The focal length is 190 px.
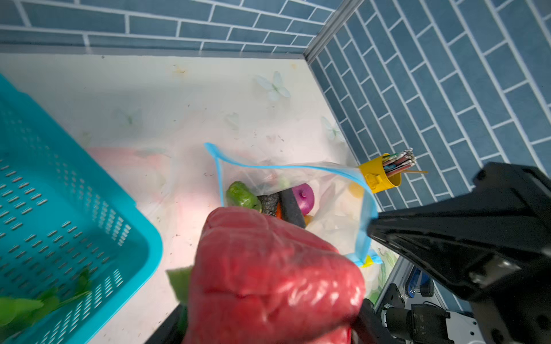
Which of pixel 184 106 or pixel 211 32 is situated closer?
pixel 184 106

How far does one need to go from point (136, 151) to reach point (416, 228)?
0.377m

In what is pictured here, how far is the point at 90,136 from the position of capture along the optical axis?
0.955 feet

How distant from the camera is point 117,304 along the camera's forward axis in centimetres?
17.4

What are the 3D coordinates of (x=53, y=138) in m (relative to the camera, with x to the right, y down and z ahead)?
(-0.207, -0.045, 0.186)

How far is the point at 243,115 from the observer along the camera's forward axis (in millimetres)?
457

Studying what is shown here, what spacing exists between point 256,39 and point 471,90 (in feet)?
1.830

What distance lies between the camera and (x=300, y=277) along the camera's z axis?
0.208 ft

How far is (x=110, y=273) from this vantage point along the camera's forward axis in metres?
0.248

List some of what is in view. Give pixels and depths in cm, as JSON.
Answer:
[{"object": "red pepper", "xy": [268, 277], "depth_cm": 6.0}]

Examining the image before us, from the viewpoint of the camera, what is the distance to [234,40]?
1.609ft

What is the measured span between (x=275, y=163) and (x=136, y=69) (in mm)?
321

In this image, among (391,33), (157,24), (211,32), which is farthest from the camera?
(391,33)

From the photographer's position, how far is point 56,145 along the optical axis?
7.33 inches

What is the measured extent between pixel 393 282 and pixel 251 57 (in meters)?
0.739

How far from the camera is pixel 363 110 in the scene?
2.179ft

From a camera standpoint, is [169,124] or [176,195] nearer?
[176,195]

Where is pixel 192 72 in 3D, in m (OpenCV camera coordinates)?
(-0.164, -0.232, 0.416)
